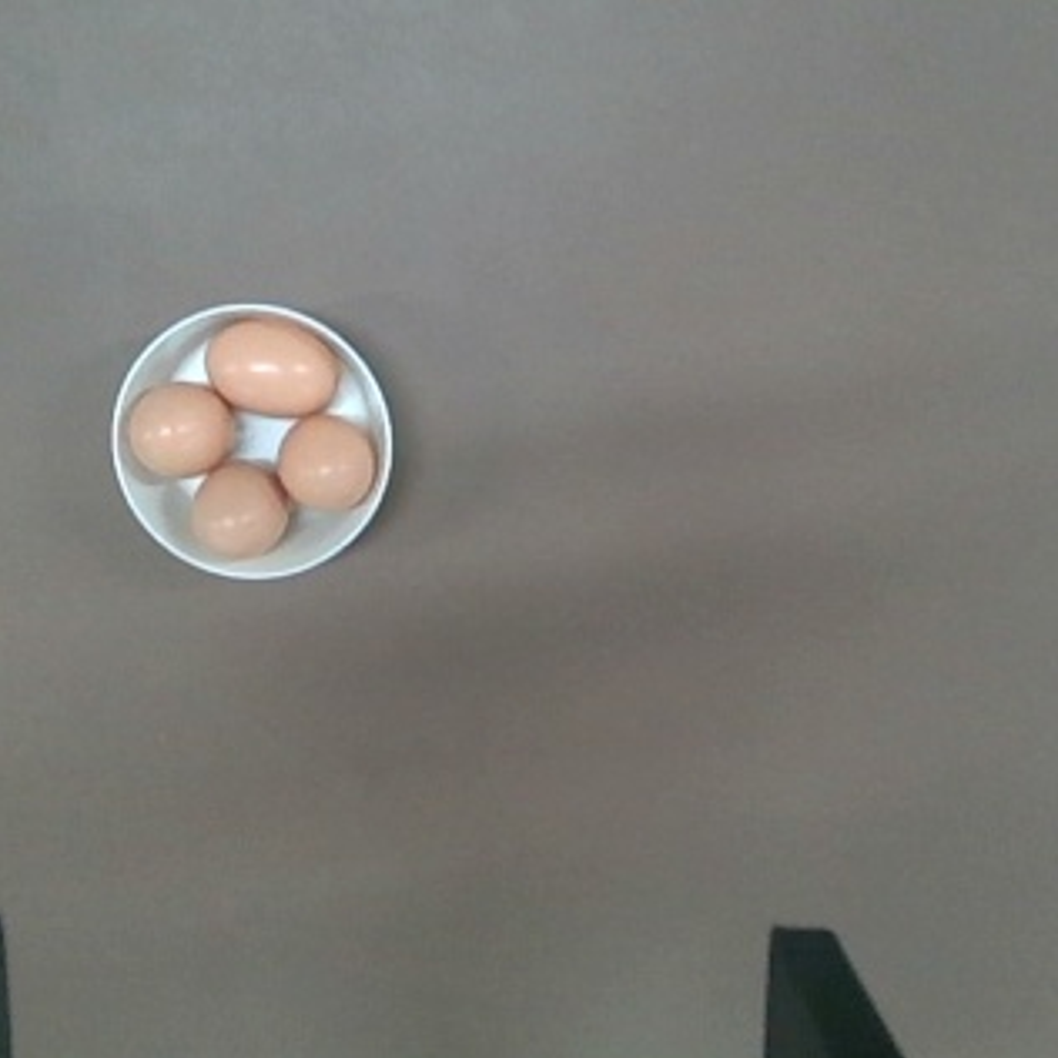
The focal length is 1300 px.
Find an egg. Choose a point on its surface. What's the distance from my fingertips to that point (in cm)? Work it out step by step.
Where the fingertips would meet: at (398, 955), depth ≈ 16.4 cm
Egg: at (269, 363), depth ≈ 55.0 cm
Forward = object depth − fingertip depth = 55.0 − 16.4 = 38.6 cm
Right of the fingertips ≈ -8.0 cm
Down from the fingertips ≈ -11.1 cm
Straight-line distance = √(forward² + right² + down²) = √(38.6² + (-8.0)² + (-11.1)²) = 41.0 cm
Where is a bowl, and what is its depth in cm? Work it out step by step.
Location: (175, 359)
Edge pixels: (112, 441), (390, 441)
Apparent span = 390 − 112 = 278 px
True span ≈ 12.0 cm
Depth = focal length × true span / apparent span = 1300 × 12.0 / 278 = 56.1 cm
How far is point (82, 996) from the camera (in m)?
0.658
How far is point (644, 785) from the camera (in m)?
0.644
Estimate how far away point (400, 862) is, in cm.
64.8
